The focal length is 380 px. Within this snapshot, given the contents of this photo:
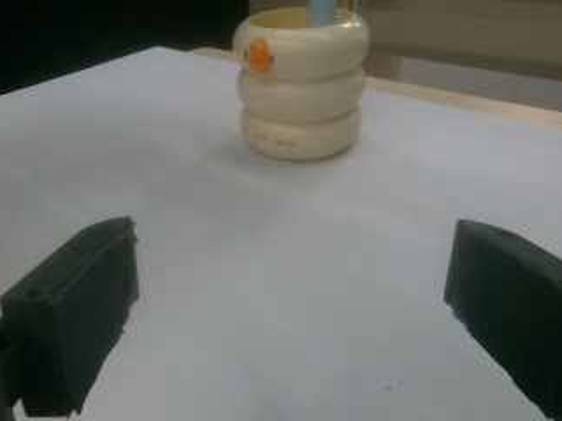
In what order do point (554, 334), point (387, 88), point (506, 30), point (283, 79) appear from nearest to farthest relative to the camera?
point (554, 334)
point (283, 79)
point (387, 88)
point (506, 30)

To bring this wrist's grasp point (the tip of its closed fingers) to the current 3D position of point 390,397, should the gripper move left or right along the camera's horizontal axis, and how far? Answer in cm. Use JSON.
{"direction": "right", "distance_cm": 4.4}

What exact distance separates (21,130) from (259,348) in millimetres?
351

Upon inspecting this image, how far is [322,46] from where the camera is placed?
0.833ft

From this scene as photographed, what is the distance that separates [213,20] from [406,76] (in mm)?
926

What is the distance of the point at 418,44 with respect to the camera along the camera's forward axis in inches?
61.60

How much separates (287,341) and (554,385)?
0.411ft

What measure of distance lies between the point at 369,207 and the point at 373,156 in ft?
0.225

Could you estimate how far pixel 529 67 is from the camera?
1.411 meters

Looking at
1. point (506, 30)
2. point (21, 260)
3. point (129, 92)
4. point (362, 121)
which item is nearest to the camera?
point (21, 260)

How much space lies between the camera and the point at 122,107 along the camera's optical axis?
40.9cm

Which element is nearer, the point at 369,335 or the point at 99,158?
the point at 369,335

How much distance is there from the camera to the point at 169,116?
0.390 m

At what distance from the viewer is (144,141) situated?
34.7 cm

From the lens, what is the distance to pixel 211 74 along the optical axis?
0.486m

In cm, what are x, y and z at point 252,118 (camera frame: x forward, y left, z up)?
(30.5, 2.4, 7.4)

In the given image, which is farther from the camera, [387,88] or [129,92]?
[387,88]

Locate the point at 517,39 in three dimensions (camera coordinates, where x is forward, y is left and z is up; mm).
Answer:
(1384, -824, 600)

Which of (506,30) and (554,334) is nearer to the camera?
(554,334)

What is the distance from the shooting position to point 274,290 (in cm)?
20.8

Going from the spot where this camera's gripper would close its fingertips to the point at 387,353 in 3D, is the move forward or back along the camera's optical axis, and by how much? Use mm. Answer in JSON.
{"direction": "forward", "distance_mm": 66}

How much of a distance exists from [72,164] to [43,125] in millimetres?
102

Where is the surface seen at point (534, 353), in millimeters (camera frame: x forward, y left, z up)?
(74, -47, -27)

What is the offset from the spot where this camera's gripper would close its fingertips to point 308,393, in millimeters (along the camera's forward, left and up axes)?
(50, -10, -72)

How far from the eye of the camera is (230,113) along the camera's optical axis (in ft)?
1.286

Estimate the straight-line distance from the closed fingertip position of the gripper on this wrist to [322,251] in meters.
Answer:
0.121

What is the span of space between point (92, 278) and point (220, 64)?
498mm
